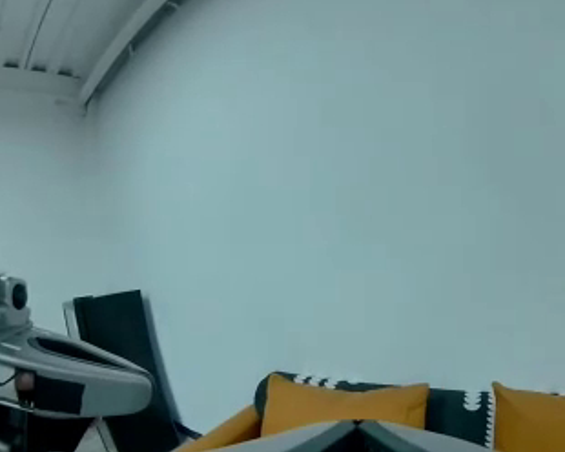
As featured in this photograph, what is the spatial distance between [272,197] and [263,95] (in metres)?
0.387

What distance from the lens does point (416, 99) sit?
681 mm

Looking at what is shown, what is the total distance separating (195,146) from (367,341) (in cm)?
109.6

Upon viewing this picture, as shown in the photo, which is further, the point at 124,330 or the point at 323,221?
the point at 124,330

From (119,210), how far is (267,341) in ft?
4.853

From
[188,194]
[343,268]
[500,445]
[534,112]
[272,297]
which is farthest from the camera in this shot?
[188,194]

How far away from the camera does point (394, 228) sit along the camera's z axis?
70.7 cm

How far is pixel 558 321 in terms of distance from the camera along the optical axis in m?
0.410

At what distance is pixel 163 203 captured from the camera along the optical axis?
147.8cm

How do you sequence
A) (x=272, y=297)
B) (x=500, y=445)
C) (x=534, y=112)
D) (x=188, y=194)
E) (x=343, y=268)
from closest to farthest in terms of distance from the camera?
(x=500, y=445)
(x=534, y=112)
(x=343, y=268)
(x=272, y=297)
(x=188, y=194)

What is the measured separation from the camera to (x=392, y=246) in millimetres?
706

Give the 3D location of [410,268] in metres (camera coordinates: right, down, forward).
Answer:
(0.338, 0.105, 0.671)

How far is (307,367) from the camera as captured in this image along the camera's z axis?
88.2cm

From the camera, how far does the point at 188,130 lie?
1344 mm

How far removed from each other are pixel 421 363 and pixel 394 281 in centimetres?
25.3

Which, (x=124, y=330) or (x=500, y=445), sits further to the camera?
(x=124, y=330)

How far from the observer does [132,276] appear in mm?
1771

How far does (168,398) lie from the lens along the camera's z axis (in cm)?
156.6

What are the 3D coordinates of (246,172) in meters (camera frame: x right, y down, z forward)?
(-0.133, -0.199, 1.072)

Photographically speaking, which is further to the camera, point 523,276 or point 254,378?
point 254,378

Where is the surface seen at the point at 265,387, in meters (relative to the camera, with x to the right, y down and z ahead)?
(-0.093, 0.592, 0.934)

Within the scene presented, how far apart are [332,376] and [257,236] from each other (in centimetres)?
56.2

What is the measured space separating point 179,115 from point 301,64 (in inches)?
28.83
